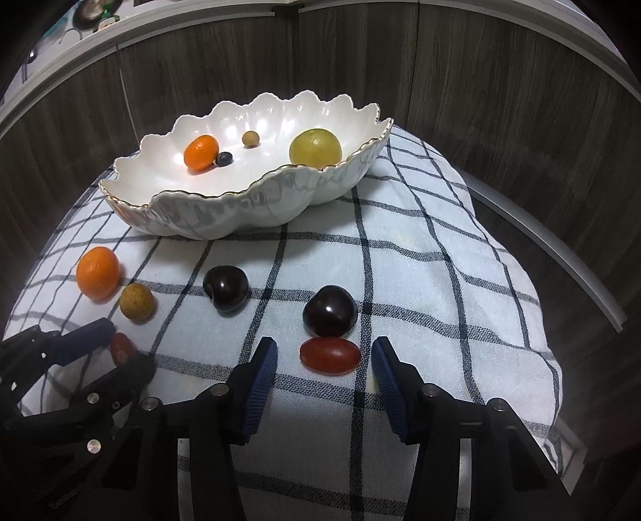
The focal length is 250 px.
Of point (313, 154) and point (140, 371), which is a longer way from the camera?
point (313, 154)
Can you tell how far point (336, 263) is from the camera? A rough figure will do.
16 centimeters
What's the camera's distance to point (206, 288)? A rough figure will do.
13 centimeters
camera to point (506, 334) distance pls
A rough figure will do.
12 centimeters
